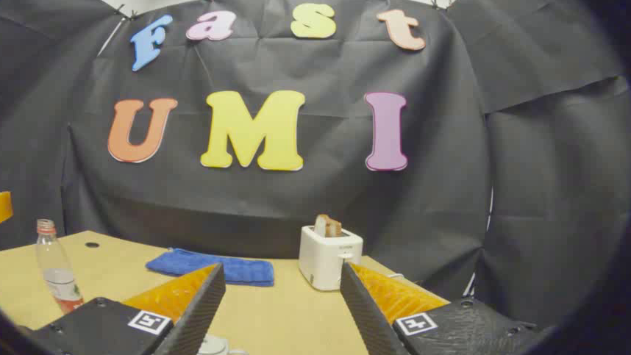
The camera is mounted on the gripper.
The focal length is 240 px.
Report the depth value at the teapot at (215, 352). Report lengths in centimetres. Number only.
21.3

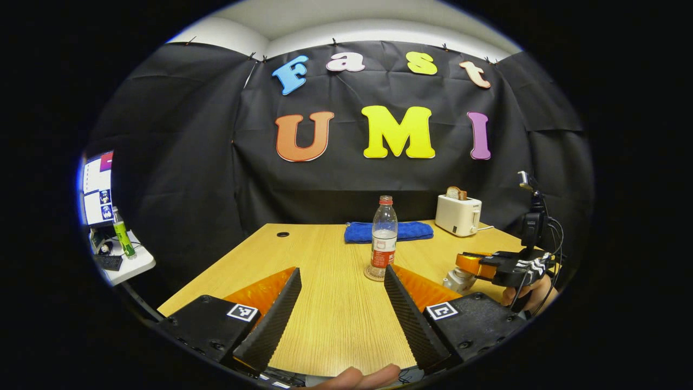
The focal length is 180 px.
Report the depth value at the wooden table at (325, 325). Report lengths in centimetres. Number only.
22.2

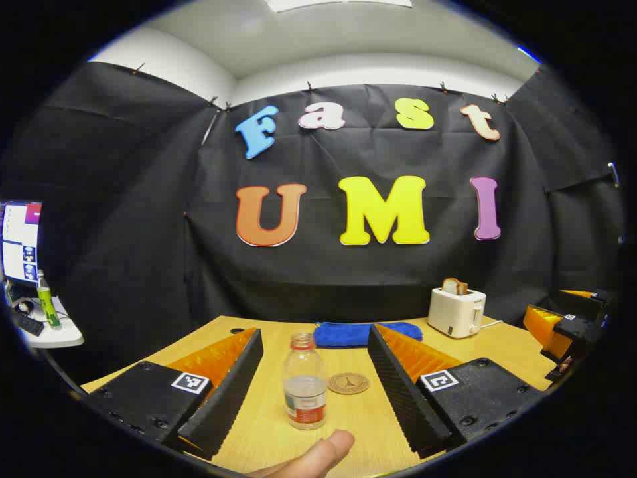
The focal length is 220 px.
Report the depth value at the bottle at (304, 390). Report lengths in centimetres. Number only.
18.2

